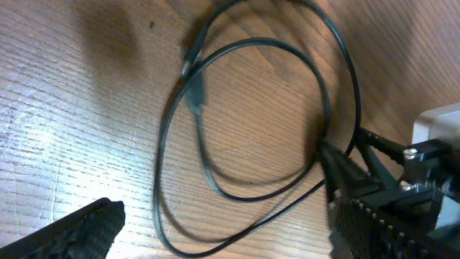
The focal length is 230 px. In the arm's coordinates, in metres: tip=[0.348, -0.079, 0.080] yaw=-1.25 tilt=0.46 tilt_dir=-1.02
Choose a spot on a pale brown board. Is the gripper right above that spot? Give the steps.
Pale brown board: at (91, 64)
Spot straight below the gripper: (177, 137)
Error right in the image: about -0.047 m
Error up in the image: about 0.053 m
Image right, in the arm's axes = (cos(yaw), sin(yaw)) = (cos(-1.25), sin(-1.25)) = (0.315, -0.949)
Image up, in the arm's axes = (-sin(yaw), cos(yaw)) = (0.949, 0.315)
Move = error right * image right + error up * image up = -0.047 * (0.315, -0.949) + 0.053 * (0.949, 0.315) = (0.035, 0.061) m
Target = tip + move = (0.348, -0.079) + (0.035, 0.061) = (0.383, -0.018) m
Length of the move = sqrt(0.035^2 + 0.061^2) = 0.070 m
Lined up (within 0.02 m)? 0.070 >= 0.02, so no
